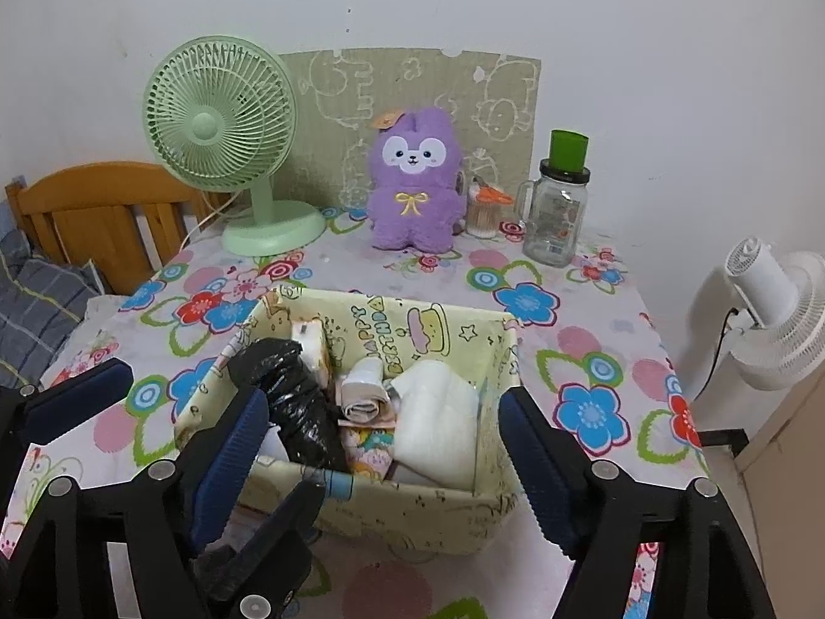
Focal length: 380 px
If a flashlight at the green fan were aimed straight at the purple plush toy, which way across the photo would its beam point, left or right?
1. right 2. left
1
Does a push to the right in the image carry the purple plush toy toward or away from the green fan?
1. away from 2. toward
1
